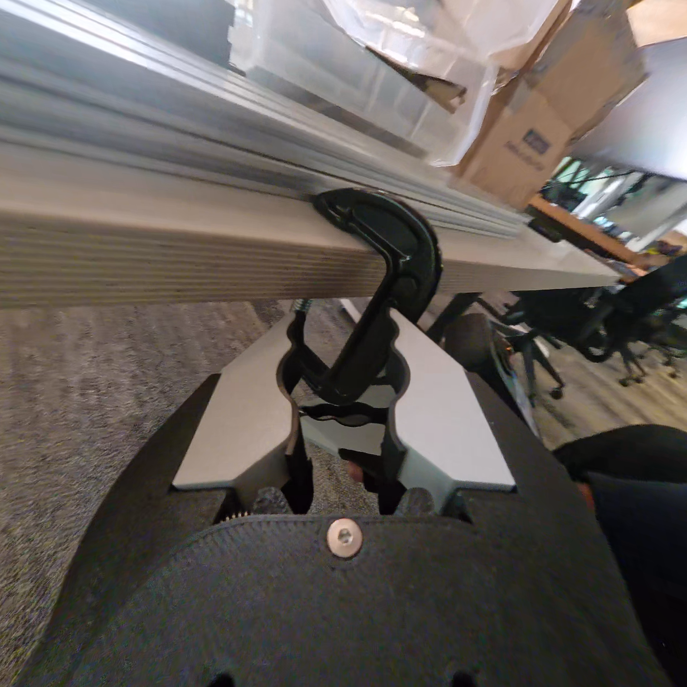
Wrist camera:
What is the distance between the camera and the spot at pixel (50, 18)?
~0.085 meters
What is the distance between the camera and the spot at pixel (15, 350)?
~0.703 meters
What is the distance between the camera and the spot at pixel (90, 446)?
~0.629 meters
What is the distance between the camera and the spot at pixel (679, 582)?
~0.153 meters
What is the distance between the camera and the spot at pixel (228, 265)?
~0.108 meters
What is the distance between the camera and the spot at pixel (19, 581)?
~0.466 meters
